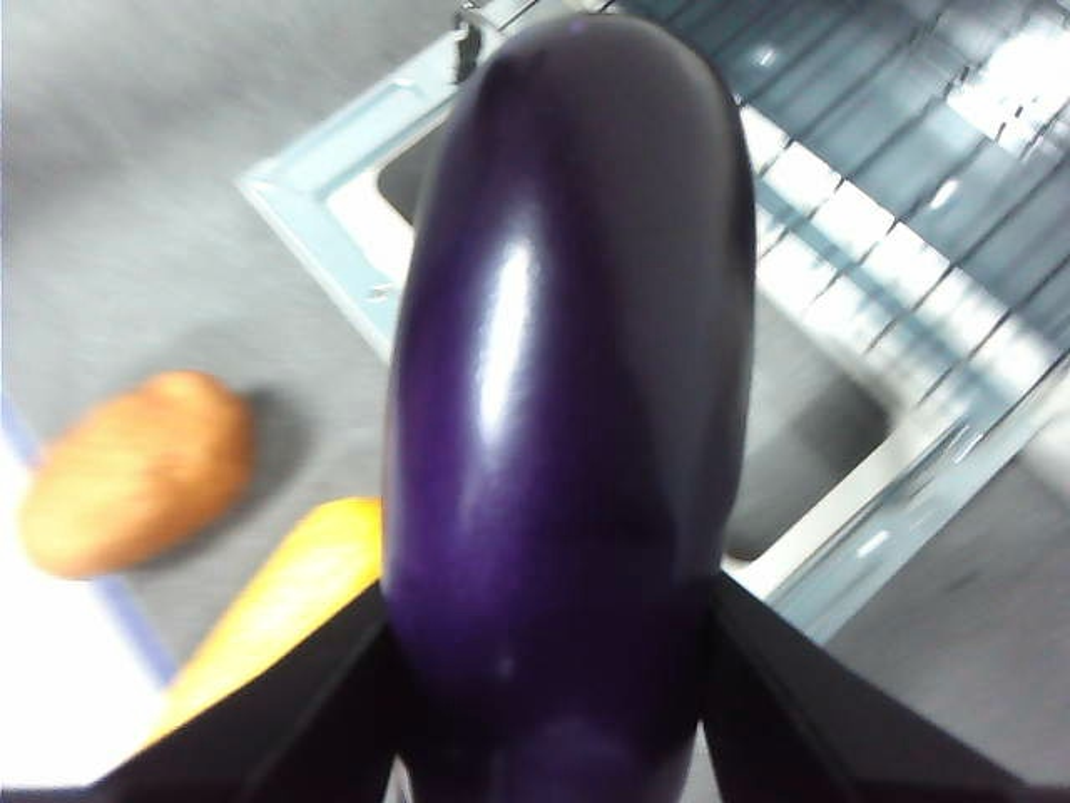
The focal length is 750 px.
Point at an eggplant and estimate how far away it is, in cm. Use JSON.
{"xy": [570, 402], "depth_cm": 7.7}
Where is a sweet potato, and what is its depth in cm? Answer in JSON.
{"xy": [144, 472], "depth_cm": 27.9}
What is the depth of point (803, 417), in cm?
31.9
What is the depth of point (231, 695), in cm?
8.0
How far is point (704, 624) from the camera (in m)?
0.10
